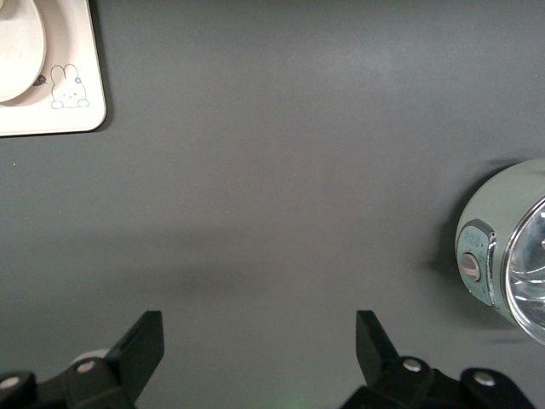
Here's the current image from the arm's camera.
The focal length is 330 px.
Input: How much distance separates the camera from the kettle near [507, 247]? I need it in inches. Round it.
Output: I'd say 16 in.
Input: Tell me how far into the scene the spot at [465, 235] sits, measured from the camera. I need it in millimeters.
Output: That's 471 mm.
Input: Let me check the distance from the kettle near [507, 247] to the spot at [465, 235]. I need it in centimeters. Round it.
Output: Roughly 7 cm in a straight line.
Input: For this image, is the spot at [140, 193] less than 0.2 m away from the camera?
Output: No
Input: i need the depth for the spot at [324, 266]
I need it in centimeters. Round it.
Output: The camera is 55 cm from the spot at [324, 266].
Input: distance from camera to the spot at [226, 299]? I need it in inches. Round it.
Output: Roughly 22 in.
